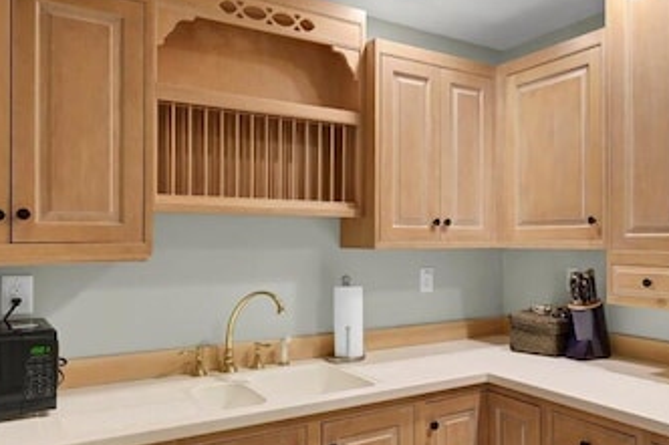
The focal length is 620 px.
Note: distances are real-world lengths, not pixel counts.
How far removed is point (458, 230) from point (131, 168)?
1.28 metres

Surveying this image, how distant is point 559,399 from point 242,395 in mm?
1088

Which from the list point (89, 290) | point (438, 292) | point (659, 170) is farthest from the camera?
point (438, 292)

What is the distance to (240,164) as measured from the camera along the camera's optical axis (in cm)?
250

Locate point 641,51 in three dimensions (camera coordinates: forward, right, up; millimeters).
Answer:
(2013, 1063, 597)

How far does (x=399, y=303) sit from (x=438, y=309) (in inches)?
8.6

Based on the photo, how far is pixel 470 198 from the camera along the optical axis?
268 centimetres

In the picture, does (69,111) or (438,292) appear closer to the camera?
(69,111)

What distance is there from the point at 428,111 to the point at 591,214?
798 mm

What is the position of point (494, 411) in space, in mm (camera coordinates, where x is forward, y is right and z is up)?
(2226, 597, -705)

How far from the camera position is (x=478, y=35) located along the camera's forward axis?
292 centimetres

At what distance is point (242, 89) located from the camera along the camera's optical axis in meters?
2.53

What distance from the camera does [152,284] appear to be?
2386mm

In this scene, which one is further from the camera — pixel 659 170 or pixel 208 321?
pixel 208 321

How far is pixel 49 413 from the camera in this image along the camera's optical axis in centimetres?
195

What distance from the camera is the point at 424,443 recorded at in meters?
2.12

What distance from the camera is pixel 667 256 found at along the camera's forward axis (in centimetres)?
192

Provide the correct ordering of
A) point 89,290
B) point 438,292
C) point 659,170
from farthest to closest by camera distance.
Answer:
point 438,292
point 89,290
point 659,170

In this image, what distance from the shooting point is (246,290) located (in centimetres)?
254

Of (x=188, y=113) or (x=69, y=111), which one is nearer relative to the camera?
(x=69, y=111)

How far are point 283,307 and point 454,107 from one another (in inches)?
43.4

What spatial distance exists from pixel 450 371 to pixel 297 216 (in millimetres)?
849

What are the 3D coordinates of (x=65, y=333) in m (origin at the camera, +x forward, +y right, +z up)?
(2.25, -0.85, -0.37)
